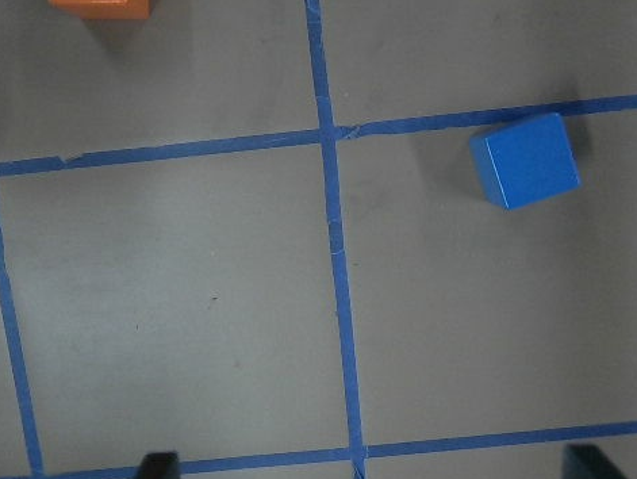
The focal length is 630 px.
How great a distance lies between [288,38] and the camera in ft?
1.422

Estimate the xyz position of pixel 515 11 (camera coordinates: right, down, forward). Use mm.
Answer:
(135, -156, 428)

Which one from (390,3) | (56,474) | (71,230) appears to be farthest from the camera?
(56,474)

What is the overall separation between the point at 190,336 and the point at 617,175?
1.079 ft

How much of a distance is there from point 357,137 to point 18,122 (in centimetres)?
24.0

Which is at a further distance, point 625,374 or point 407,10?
point 625,374

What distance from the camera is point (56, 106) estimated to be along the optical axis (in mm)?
443

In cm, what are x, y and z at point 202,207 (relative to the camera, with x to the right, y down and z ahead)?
(-8.4, -2.3, 45.2)

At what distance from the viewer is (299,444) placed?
47.9 centimetres

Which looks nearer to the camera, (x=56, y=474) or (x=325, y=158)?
(x=325, y=158)

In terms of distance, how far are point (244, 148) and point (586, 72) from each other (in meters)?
0.243

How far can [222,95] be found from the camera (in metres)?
0.440

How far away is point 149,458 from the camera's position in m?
0.142

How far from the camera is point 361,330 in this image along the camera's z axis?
46.4 cm

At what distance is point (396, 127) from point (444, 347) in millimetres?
164

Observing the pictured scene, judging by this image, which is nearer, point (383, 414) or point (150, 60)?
point (150, 60)

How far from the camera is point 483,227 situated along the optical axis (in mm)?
451

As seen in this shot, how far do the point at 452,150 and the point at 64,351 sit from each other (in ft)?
1.051

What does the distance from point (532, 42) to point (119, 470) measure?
1.430ft

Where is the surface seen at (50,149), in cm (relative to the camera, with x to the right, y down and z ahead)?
(-19.0, -6.4, 44.8)

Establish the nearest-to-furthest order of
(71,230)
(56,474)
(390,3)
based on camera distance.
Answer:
(390,3) < (71,230) < (56,474)

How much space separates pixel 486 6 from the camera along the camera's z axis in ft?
1.404

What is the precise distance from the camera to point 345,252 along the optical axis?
45.6 cm
